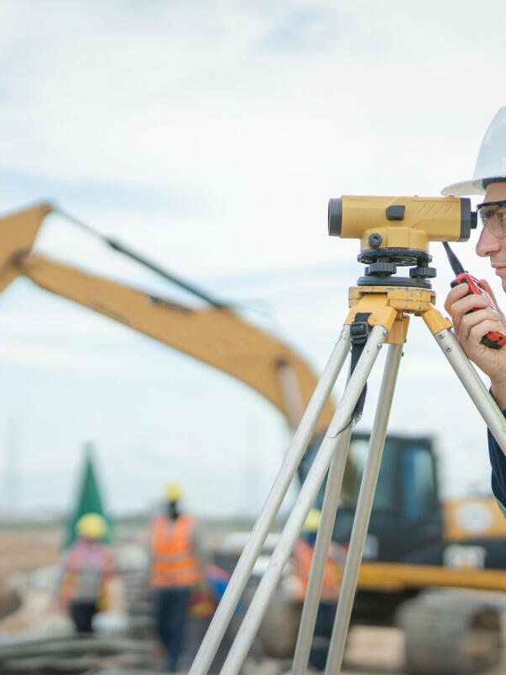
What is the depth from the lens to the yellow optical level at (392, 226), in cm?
218.9
